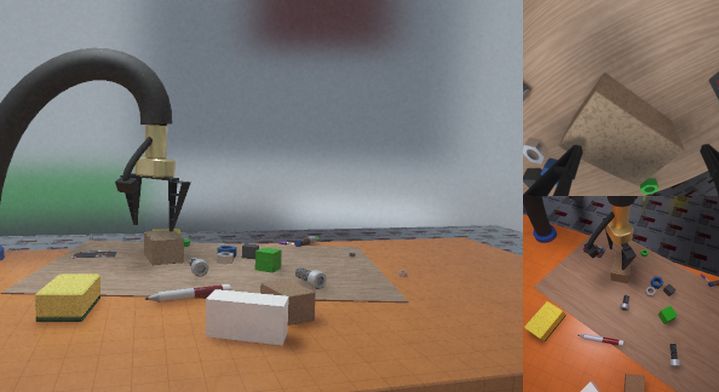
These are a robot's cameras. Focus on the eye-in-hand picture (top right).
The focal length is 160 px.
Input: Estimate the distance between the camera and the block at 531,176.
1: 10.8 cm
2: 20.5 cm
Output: 2
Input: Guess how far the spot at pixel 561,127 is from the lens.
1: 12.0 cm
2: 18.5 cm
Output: 2
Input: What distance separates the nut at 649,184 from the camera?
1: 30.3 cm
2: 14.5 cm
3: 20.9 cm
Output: 3
